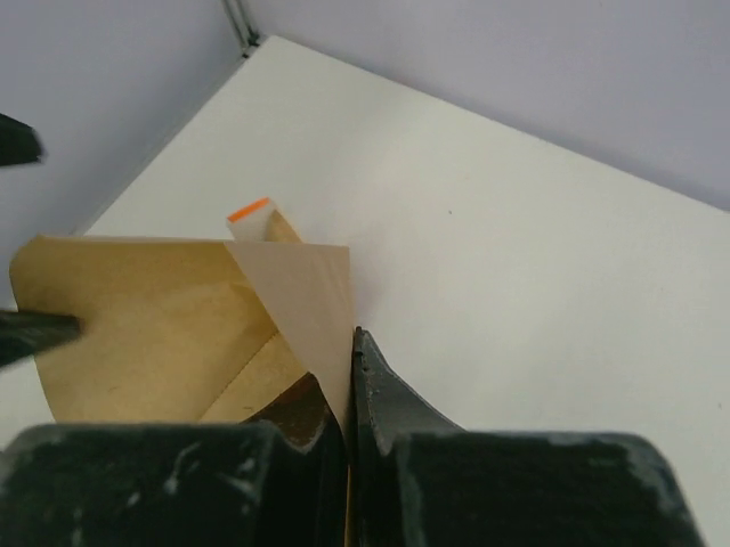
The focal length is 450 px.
Estimate the distance between the camera and point (34, 388). Use centimeters. Roughly is fine.

55 cm

From the camera, how far is point (406, 179) (centimeters)? Roughly is fine.

61 cm

The coffee filter at (149, 320) vs point (688, 181), which is nearer the lens?

the coffee filter at (149, 320)

